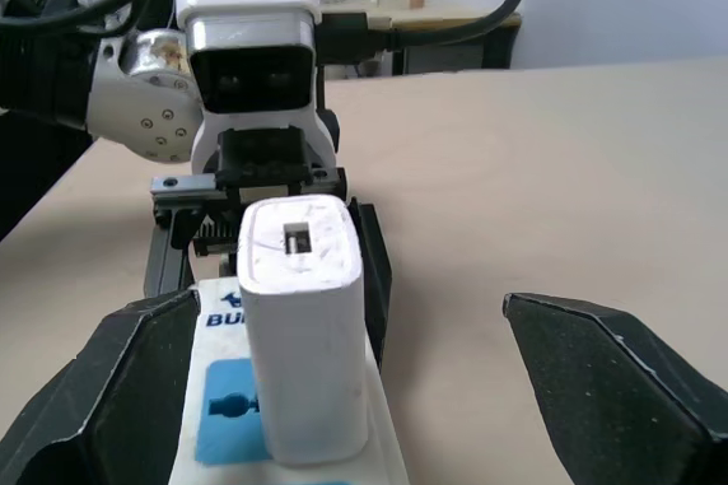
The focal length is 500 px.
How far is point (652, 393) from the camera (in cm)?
6.3
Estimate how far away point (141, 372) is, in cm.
7.1
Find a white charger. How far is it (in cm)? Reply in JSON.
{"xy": [302, 334], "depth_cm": 10.3}
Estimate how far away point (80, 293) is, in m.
0.253
